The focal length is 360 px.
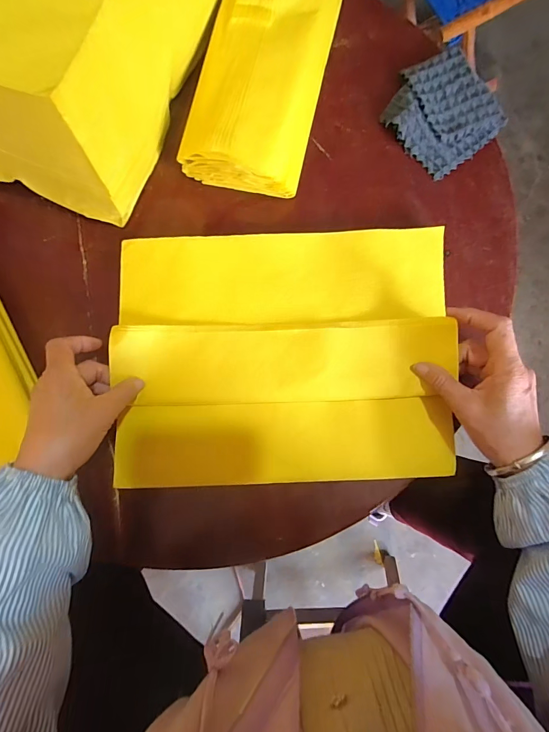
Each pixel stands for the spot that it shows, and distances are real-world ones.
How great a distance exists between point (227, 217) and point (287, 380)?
0.212 m

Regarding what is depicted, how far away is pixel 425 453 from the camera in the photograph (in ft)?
1.227

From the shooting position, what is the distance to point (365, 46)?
0.443m

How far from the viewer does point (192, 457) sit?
380 mm

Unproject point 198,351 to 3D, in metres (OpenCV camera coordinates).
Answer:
(-0.081, -0.015, 0.378)

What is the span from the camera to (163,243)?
15.45 inches

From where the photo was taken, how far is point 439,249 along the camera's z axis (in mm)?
394

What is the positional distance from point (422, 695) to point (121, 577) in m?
0.380

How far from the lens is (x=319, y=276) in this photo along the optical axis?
0.393 meters

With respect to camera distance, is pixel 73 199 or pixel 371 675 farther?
pixel 73 199

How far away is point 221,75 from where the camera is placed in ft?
1.281

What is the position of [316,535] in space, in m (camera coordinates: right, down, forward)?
(0.044, 0.177, 0.372)

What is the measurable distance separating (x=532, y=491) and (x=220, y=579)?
2.573 ft

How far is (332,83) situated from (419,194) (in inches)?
6.74

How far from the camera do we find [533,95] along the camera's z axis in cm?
106.8

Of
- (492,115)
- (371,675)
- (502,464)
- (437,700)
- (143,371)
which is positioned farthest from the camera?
(492,115)

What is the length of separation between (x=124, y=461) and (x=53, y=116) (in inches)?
11.84

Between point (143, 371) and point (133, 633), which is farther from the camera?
point (133, 633)

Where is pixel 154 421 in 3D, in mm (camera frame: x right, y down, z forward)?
(-126, 58, 377)

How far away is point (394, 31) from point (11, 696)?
0.759 metres

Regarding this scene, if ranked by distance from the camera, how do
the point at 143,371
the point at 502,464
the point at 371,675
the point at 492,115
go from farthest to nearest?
the point at 492,115 → the point at 143,371 → the point at 502,464 → the point at 371,675

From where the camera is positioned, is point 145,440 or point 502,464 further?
point 145,440

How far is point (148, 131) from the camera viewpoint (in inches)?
15.09
